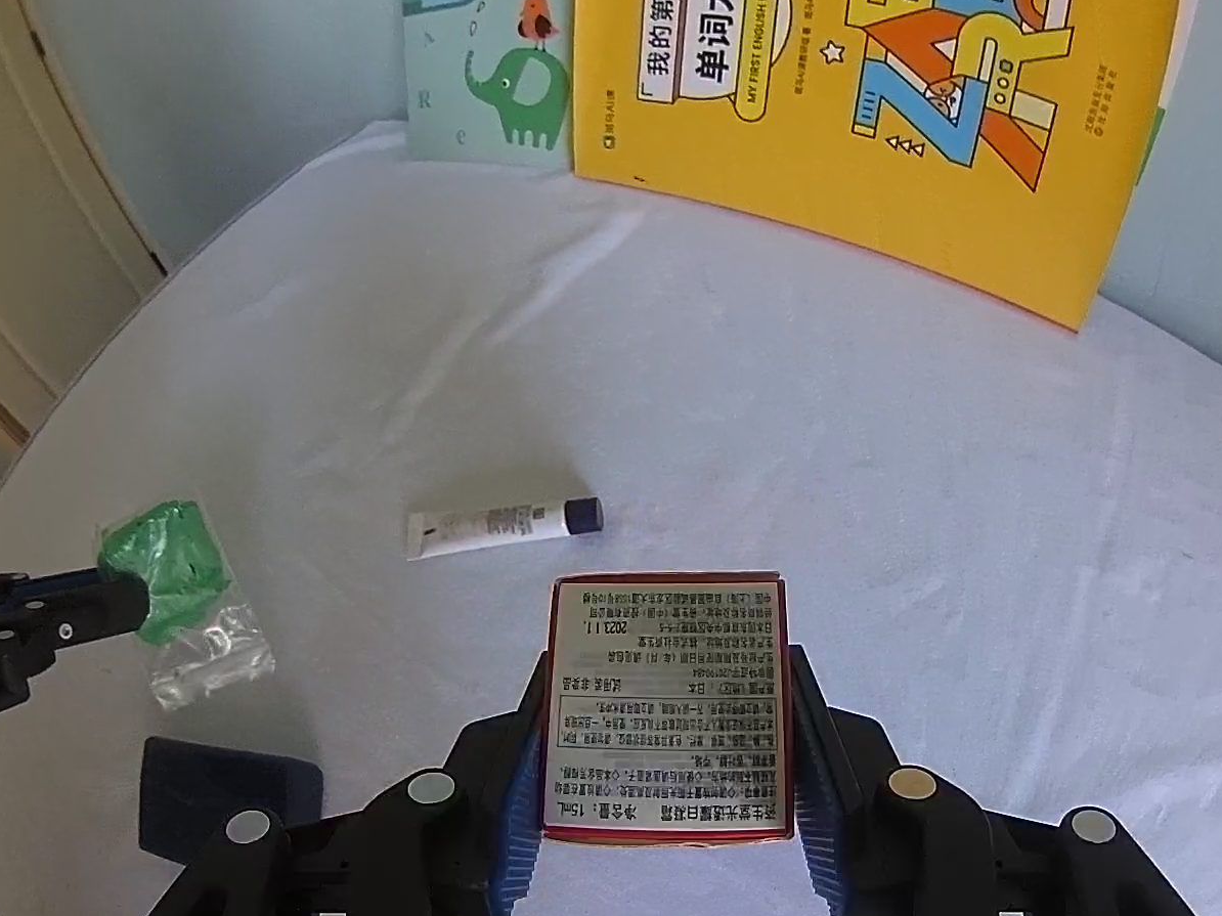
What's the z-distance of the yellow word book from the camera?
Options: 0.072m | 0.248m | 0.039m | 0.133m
0.248m
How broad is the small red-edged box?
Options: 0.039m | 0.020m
0.039m
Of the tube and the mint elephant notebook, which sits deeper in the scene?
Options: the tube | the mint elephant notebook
the mint elephant notebook
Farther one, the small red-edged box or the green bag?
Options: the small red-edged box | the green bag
the green bag
